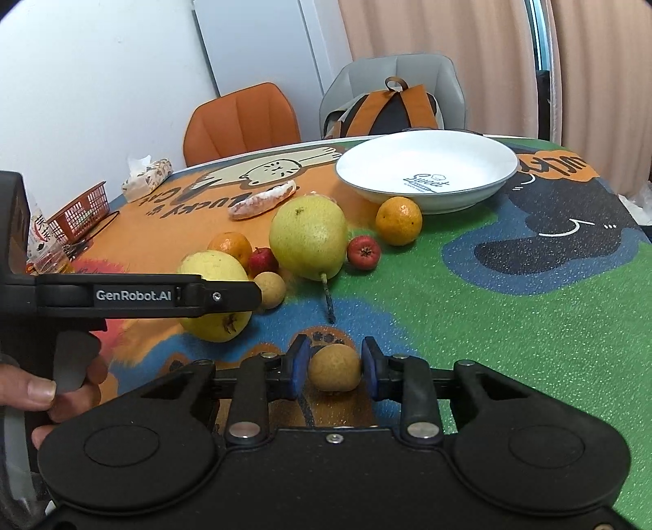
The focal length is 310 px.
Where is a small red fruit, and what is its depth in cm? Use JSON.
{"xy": [363, 251], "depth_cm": 22.8}
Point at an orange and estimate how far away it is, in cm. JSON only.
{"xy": [399, 221], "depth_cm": 23.1}
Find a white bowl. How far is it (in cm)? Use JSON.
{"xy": [447, 172], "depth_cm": 33.9}
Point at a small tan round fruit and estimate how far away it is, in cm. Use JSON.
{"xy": [336, 367], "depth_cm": 12.9}
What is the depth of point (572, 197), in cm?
26.1
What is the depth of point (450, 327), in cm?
17.9
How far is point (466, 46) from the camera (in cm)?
108.1
